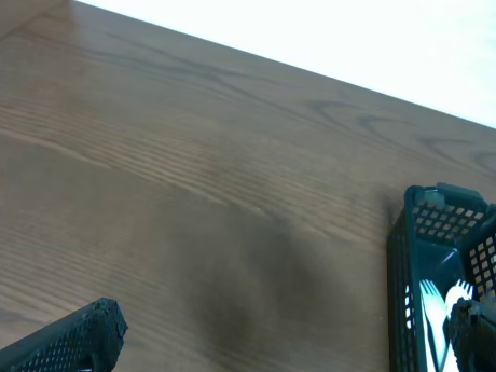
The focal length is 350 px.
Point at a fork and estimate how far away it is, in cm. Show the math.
Position in the image: (435, 305)
Edges: (429, 281), (445, 352)
Span in pixels = sqrt((445 - 429)^2 + (352 - 281)^2) = 73 px
Real span: about 8.0 cm
Distance from the camera = focal length * real span / span in pixels = 350 * 8.0 / 73 = 38.4 cm
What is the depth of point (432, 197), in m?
0.40
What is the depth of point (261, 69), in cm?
63.2
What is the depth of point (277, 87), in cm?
60.7
